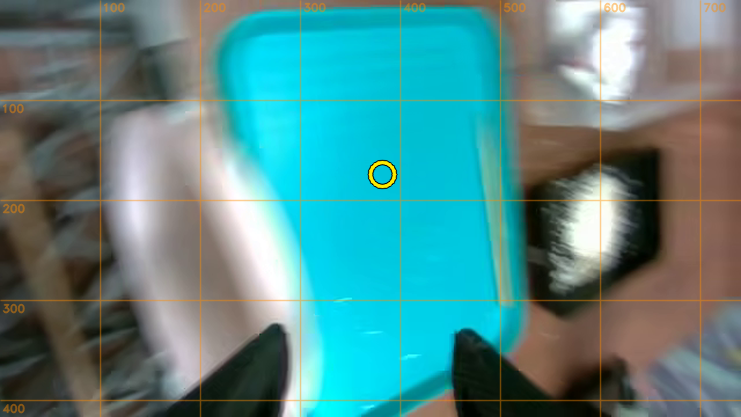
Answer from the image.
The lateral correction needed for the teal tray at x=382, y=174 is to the right.
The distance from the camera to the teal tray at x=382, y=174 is 37.8 centimetres.
